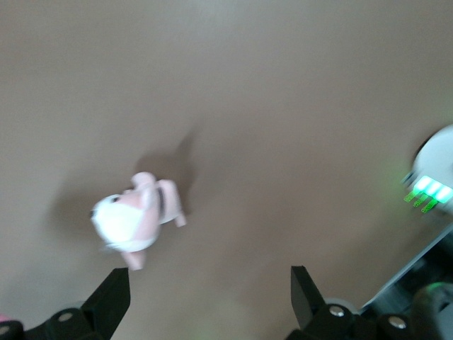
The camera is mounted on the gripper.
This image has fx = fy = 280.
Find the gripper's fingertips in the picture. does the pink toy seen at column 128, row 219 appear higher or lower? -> higher
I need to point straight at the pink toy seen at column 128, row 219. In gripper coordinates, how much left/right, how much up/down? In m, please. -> 0.151 m to the left, then 0.053 m down
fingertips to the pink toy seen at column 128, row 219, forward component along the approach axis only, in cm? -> about 28.4 cm
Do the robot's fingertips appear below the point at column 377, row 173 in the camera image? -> yes
